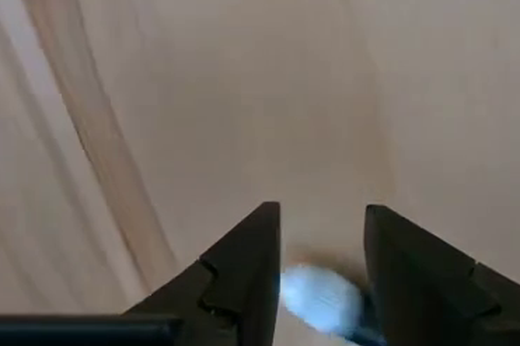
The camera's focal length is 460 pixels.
Up or down in my own frame, to aim at the small bottle at column 321, row 300? Down, as the camera sees it.
What is the depth gap between the gripper fingertips and the small bottle at column 321, row 300, along the approach direction only? Answer in centimetres. About 2.4 centimeters along the axis.
